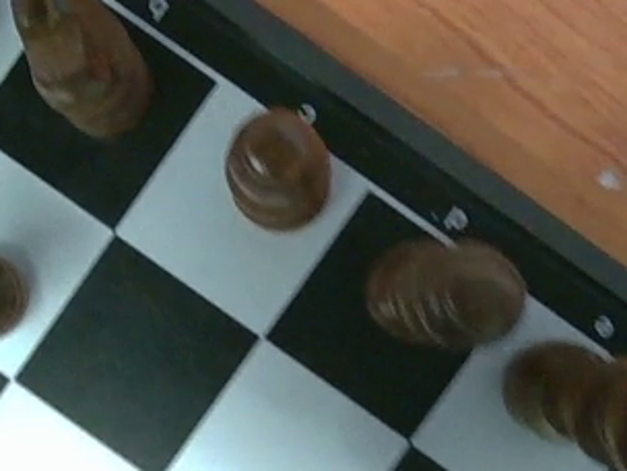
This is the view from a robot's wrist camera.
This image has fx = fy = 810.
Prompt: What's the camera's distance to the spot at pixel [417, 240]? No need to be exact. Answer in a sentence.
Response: The estimated depth of the spot at pixel [417, 240] from the camera is 14 cm.

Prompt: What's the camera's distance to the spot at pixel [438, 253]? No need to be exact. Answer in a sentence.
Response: The estimated depth of the spot at pixel [438, 253] from the camera is 10 cm.

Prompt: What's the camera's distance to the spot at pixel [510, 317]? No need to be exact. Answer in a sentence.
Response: The estimated depth of the spot at pixel [510, 317] from the camera is 9 cm.

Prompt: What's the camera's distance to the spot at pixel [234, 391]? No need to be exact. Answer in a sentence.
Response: The estimated depth of the spot at pixel [234, 391] from the camera is 14 cm.

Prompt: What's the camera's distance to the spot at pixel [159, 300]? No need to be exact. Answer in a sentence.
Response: The estimated depth of the spot at pixel [159, 300] from the camera is 14 cm.

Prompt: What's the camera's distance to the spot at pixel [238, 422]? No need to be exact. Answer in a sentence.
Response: The estimated depth of the spot at pixel [238, 422] from the camera is 14 cm.

